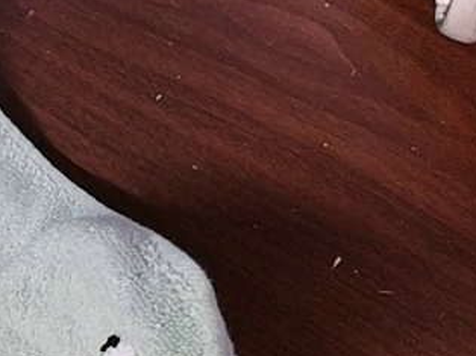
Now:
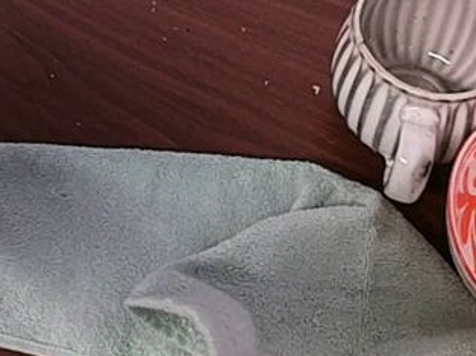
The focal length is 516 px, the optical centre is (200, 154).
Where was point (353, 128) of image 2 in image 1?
out of view
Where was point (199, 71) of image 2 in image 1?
out of view
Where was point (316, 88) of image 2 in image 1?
out of view
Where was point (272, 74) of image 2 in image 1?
out of view
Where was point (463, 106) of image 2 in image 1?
out of view
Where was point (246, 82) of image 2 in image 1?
out of view
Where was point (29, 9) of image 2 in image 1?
out of view
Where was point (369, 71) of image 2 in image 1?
out of view
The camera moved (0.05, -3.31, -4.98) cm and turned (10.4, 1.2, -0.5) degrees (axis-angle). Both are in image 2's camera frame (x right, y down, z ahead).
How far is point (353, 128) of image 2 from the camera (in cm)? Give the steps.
Same point in image 1: out of view, so can't triangulate
Depth ≈ 26.7 cm
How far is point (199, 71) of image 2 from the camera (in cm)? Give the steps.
Same point in image 1: out of view, so can't triangulate
Depth ≈ 33.4 cm
